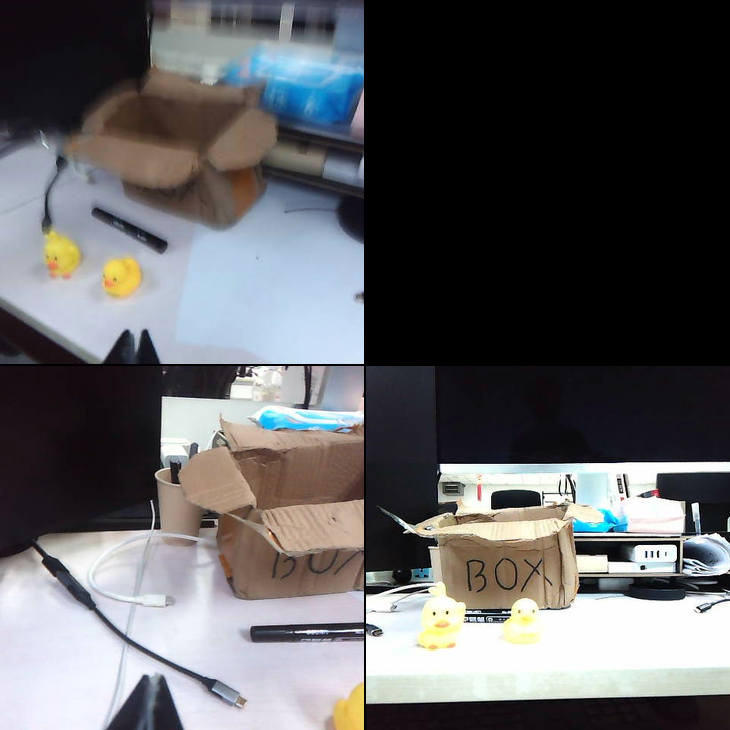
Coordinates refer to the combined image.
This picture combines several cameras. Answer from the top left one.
How far is the surface at (354,263) from me, looking through this camera (cm)? Answer: 49.5 centimeters.
How far is the paper box at (175,149) from where the picture was taken (cm)? Answer: 48.7 centimeters.
What distance separates the surface at (206,122) from the camera (cm)? Answer: 56.8 centimeters.
Report the depth value at the surface at (262,273). Use cm. Answer: 48.9 centimeters.
Estimate how far from the lens the surface at (99,303) is. Use cm. Answer: 46.4 centimeters.
Of the two, the surface at (330,237) and the surface at (179,308), which is closest to the camera? Answer: The surface at (179,308).
